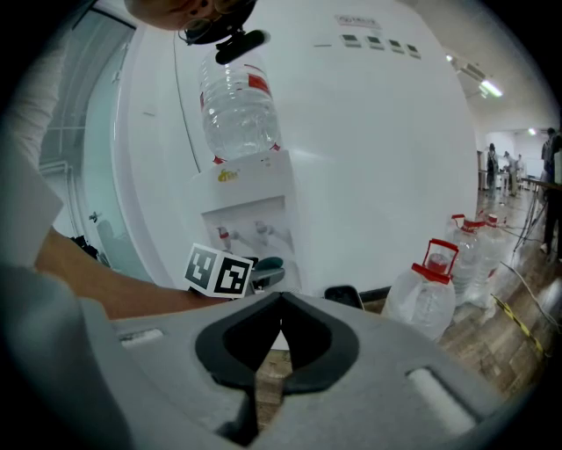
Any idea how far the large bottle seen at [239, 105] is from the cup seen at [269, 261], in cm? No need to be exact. 45
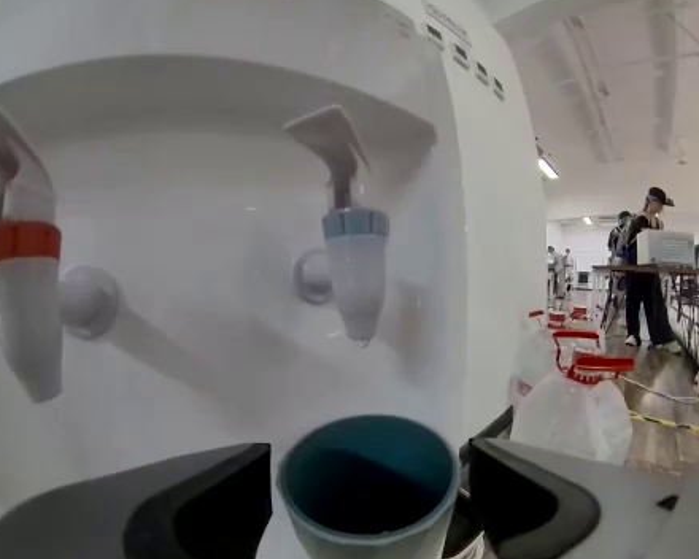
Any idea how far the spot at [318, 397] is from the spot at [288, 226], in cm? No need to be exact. 10
